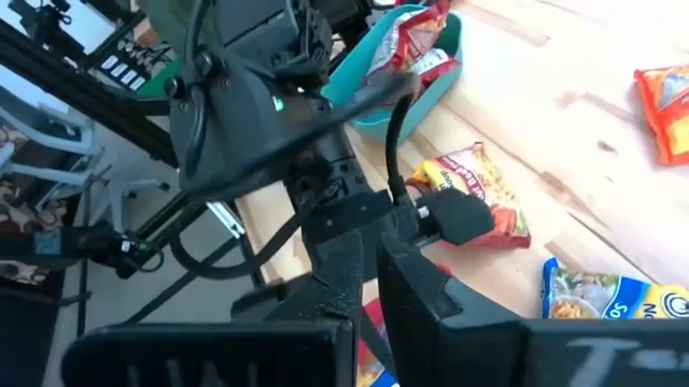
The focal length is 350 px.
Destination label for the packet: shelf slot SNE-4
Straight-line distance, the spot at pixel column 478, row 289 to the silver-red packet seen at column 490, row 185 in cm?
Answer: 11.8
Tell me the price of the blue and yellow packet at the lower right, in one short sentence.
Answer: The photo doesn't show what that packet costs, so I can't tell.
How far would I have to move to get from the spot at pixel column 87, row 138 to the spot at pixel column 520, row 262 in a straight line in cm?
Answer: 237.0
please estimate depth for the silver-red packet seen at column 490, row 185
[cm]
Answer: 40.0
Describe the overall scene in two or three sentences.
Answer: A black robot arm with cables reaches over a light wooden table that holds several colourful food packets. A teal container near the top holds some red packets, while others lie loose on the tabletop. A grey floor and a light-coloured chair are visible off to the left.
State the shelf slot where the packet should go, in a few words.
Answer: Shelf slot SNE-4
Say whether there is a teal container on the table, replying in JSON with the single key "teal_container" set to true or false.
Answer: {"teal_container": true}
